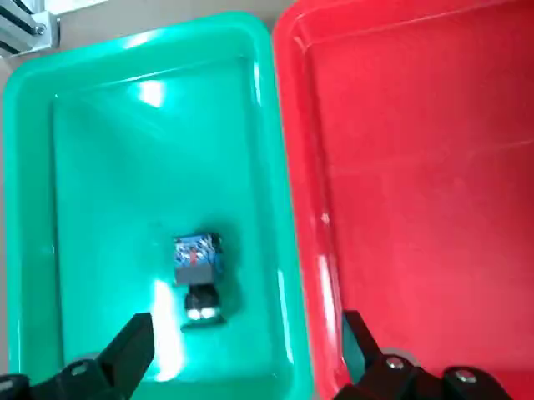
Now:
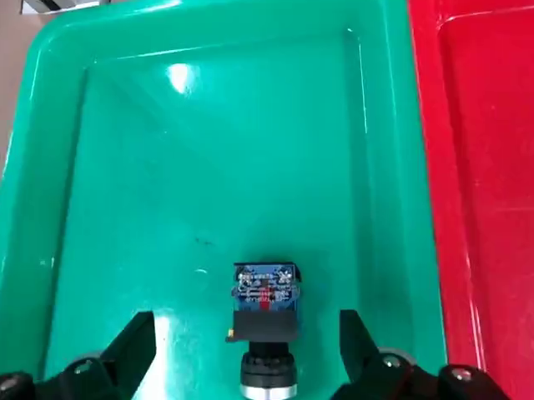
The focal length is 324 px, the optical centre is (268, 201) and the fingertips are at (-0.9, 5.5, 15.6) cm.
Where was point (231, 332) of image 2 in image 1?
[175, 282]
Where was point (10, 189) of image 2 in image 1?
[11, 205]
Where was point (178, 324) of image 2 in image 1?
[146, 281]
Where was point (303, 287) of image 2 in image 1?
[222, 246]
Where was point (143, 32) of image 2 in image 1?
[88, 72]
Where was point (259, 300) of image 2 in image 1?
[190, 259]
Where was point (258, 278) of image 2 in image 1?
[188, 246]
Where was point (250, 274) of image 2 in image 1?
[183, 244]
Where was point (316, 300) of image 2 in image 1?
[232, 252]
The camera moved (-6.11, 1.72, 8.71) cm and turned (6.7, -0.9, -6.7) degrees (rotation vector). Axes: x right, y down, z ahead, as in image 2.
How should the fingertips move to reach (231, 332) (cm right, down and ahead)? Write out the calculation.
Match in image 1: (175, 282)
Lens distortion: small
Corrected for the turn = (175, 282) rotated by (-6.7, 0.9, 6.7) degrees = (166, 311)
Parallax in x = 166 − 231 = -65 px
Pixels from centre = 166 − 268 = -102 px
Depth = (focal length × move right − pixels from centre × move ahead) ÷ parallax = (324 × (-6.11) − (-102) × 8.71) ÷ (-65) = (-1979.64 − (-888.42)) ÷ (-65) = -1091.22 ÷ (-65) = 16.8 cm
Right of the camera = (x − centre x) × depth ÷ focal length = (231 − 268) × 16.8 ÷ 324 = -1.9 cm
Down from the camera = (y − centre y) × depth ÷ focal length = (332 − 201) × 16.8 ÷ 324 = 6.8 cm
From the fingertips = (right, down, depth) − fingertips = (-1.9, 6.8, 16.8) − (-0.9, 5.5, 15.6) = (-1.0, 1.3, 1.2) cm
Between the fingers? maybe
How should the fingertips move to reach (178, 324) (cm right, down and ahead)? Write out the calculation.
Match in image 1: (146, 281)
Lens distortion: small
Corrected for the turn = (146, 281) rotated by (-6.7, 0.9, 6.7) degrees = (137, 307)
Parallax in x = 137 − 178 = -41 px
Pixels from centre = 137 − 268 = -131 px
Depth = (focal length × move right − pixels from centre × move ahead) ÷ parallax = (324 × (-6.11) − (-131) × 8.71) ÷ (-41) = (-1979.64 − (-1141.01)) ÷ (-41) = -838.63 ÷ (-41) = 20.5 cm
Right of the camera = (x − centre x) × depth ÷ focal length = (178 − 268) × 20.5 ÷ 324 = -5.7 cm
Down from the camera = (y − centre y) × depth ÷ focal length = (324 − 201) × 20.5 ÷ 324 = 7.8 cm
From the fingertips = (right, down, depth) − fingertips = (-5.7, 7.8, 20.5) − (-0.9, 5.5, 15.6) = (-4.8, 2.3, 4.9) cm
Between the fingers? no
